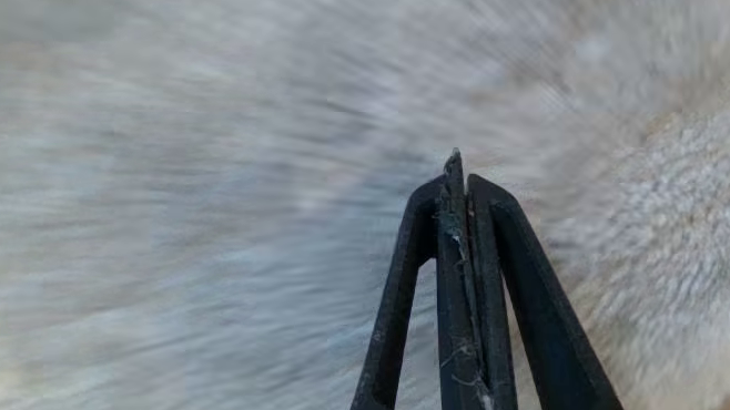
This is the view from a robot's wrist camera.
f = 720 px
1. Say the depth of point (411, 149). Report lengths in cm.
15 centimetres.
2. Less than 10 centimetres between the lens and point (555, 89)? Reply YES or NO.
NO.
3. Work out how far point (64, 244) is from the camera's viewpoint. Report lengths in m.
0.15 metres.
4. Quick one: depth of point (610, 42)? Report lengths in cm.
15 centimetres.
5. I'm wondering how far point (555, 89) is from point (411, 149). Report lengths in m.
0.03 metres.
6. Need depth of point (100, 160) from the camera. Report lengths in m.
0.14 metres.
